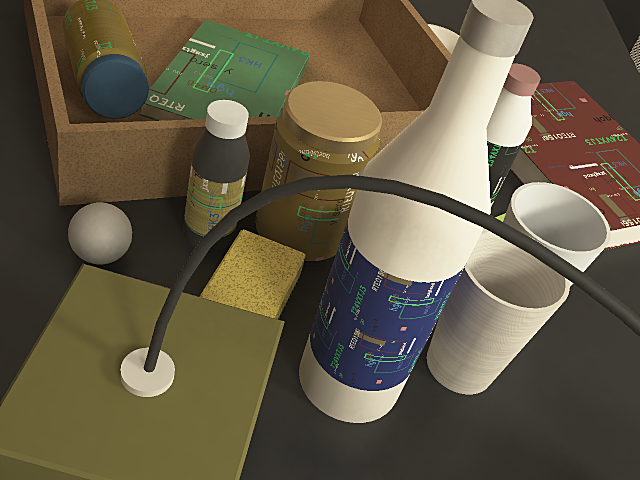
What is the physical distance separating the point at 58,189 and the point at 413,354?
32.0 cm

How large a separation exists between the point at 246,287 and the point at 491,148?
0.259m

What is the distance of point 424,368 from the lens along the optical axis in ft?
1.917

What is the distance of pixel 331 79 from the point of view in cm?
84.0

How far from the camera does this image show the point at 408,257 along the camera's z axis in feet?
1.381

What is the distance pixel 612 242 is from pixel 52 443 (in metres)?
0.560

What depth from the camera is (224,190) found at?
579mm

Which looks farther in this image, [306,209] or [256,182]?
[256,182]

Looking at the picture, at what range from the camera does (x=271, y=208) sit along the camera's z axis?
2.001 ft

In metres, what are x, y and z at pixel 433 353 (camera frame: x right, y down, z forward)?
(0.085, 0.085, 0.573)

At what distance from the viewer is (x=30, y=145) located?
2.185ft

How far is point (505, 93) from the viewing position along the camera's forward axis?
649 millimetres

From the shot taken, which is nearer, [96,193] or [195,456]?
[195,456]

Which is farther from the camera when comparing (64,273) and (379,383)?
(64,273)

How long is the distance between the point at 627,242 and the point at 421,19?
0.320 metres

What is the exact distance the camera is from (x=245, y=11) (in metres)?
0.887

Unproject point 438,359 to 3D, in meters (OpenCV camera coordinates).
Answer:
(0.088, 0.089, 0.567)
